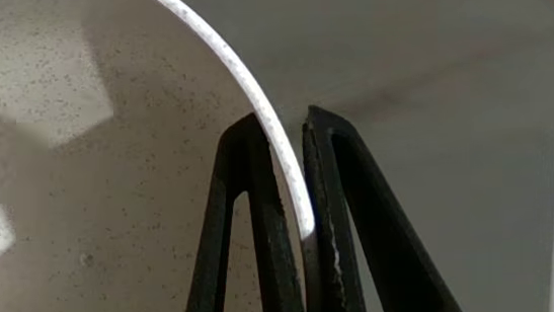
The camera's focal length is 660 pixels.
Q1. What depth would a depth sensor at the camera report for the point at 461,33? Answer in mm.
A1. I'd say 421 millimeters.

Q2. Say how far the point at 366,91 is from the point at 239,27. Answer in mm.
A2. ~108 millimeters

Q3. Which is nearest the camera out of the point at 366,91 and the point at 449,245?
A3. The point at 449,245 is closer.

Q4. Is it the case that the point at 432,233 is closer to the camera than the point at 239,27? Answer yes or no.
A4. yes

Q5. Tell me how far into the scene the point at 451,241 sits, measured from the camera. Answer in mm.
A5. Roughly 370 millimeters.

